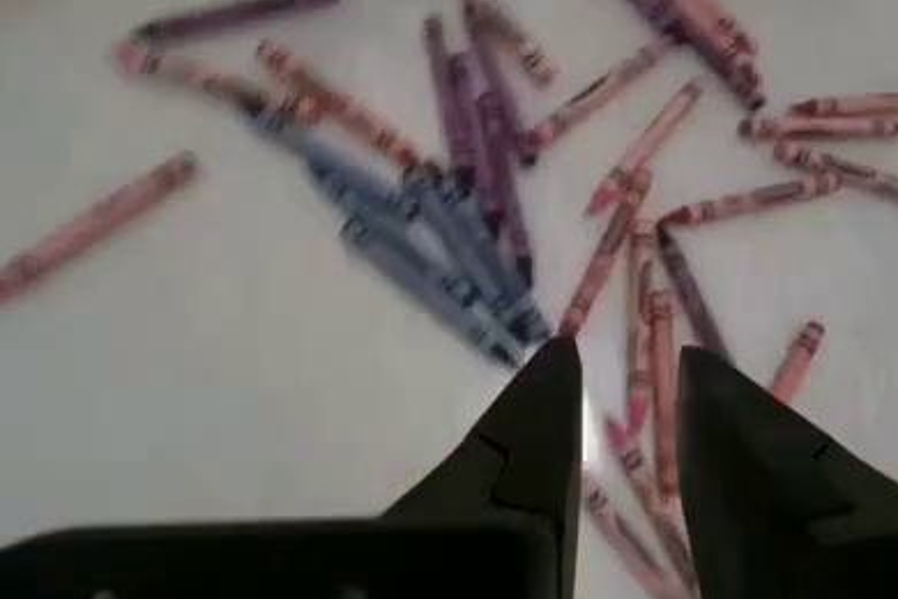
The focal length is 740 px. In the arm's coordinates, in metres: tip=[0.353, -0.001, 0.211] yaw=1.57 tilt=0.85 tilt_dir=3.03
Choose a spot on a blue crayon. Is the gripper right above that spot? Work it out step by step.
Blue crayon: pixel (463, 321)
Spot straight below the gripper: (524, 535)
Offset right in the picture ≈ -0.027 m
Offset up in the picture ≈ 0.080 m
Picture right, in the arm's axes = (cos(yaw), sin(yaw)) = (cos(1.57), sin(1.57)) = (0.001, 1.000)
Picture up, in the arm's axes = (-sin(yaw), cos(yaw)) = (-1.000, 0.001)
Move = offset right × picture right + offset up × picture up = -0.027 × (0.001, 1.000) + 0.080 × (-1.000, 0.001) = (-0.080, -0.027) m
Target = tip + move = (0.353, -0.001) + (-0.080, -0.027) = (0.273, -0.028) m
Length of the move = √((-0.080)² + (-0.027)²) = 0.084 m
Lined up (within 0.02 m)? 0.084 ≥ 0.02, so no
